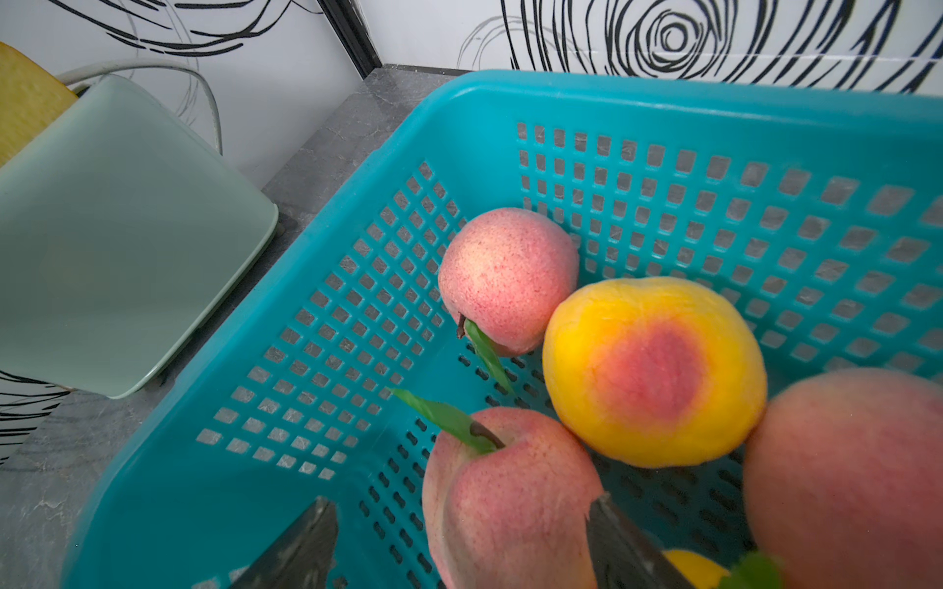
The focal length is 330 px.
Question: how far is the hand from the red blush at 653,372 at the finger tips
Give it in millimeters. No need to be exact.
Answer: 69 mm

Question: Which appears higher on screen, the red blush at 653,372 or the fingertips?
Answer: the red blush at 653,372

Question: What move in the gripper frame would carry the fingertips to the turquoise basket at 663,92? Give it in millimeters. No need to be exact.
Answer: right 72 mm, up 95 mm and forward 75 mm

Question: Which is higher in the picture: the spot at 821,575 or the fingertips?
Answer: the fingertips

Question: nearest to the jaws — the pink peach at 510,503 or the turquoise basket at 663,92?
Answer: the pink peach

